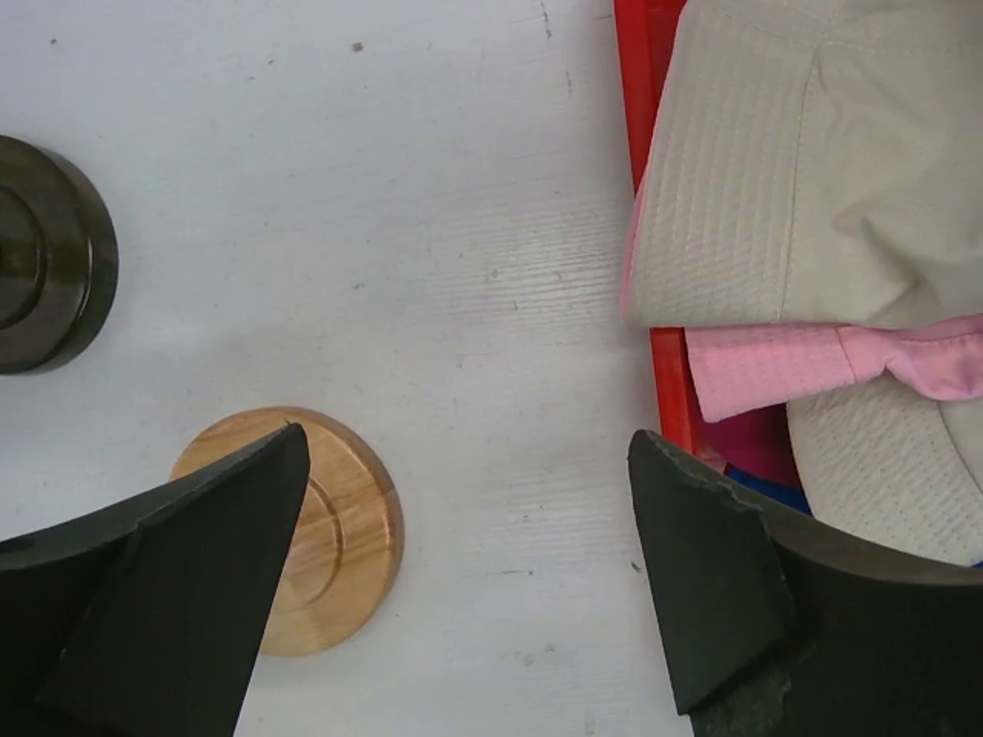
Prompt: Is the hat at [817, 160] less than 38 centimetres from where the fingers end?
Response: yes

